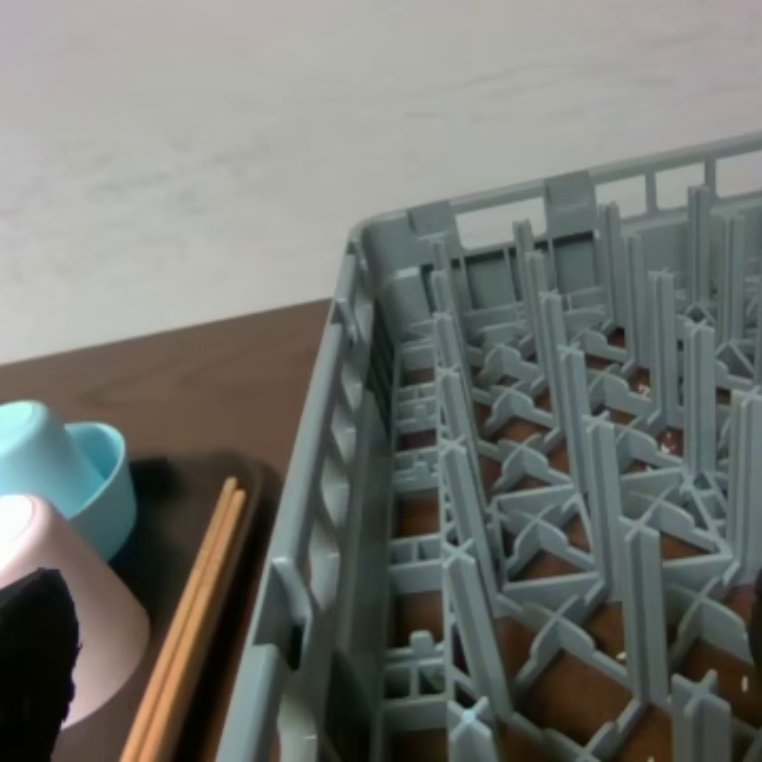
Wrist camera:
1. In which lateral direction, left or right, does the large grey plastic dishwasher rack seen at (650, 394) sit relative to the gripper?
right
2. What's the approach distance from the fingertips to the large grey plastic dishwasher rack? Roughly is fine.
11 in
